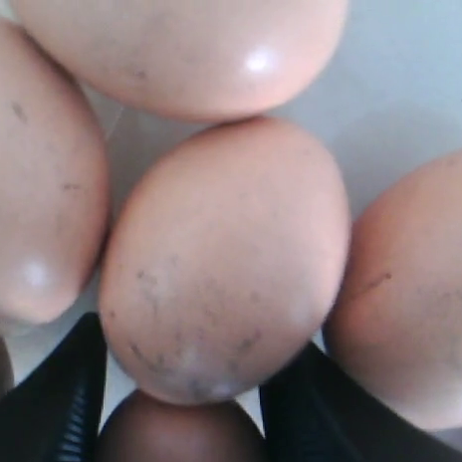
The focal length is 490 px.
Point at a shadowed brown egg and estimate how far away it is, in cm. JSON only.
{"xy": [180, 442], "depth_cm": 8.7}
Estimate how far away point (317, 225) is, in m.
0.079
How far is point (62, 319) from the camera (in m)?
0.130
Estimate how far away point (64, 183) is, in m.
0.080
